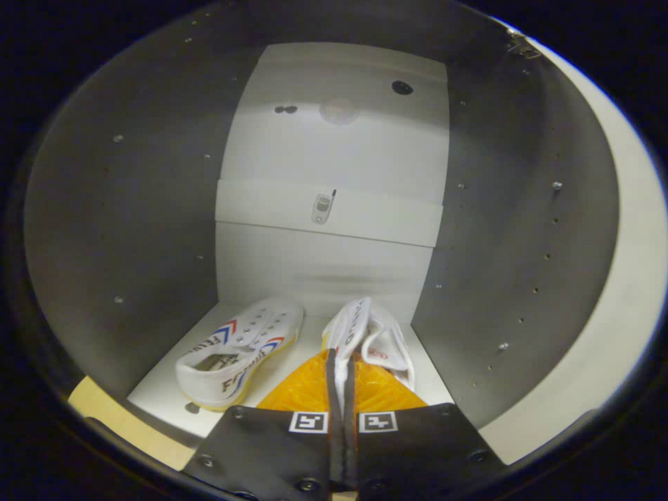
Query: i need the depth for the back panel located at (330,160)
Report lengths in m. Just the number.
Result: 0.311
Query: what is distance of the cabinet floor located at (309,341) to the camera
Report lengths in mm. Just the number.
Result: 290
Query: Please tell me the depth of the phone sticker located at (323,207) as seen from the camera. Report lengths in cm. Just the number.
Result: 32.4
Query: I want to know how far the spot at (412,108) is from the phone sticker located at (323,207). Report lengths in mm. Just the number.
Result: 249
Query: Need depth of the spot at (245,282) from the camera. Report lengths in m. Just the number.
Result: 0.356
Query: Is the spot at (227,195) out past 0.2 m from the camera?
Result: yes
